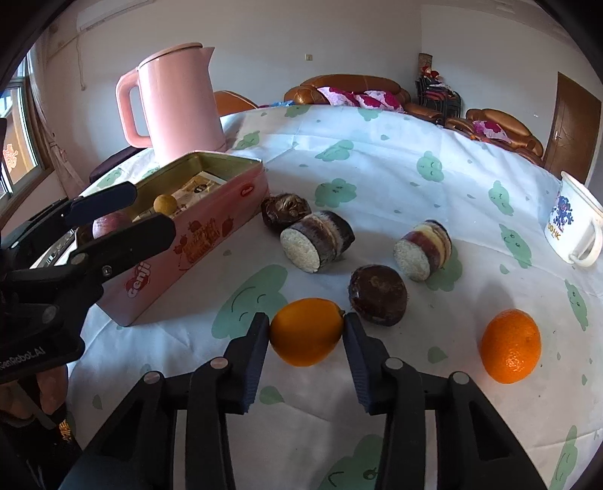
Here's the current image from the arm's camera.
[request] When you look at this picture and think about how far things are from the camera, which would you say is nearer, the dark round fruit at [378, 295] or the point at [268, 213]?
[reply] The dark round fruit at [378, 295]
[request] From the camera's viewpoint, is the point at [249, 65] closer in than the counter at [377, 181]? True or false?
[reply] False
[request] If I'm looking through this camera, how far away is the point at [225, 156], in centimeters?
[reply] 24.2 cm
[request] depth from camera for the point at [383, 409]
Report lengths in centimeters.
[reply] 6.4 cm
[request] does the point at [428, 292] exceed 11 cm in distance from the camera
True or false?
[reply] True
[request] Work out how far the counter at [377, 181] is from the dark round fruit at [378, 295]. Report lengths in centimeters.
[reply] 18.5 cm
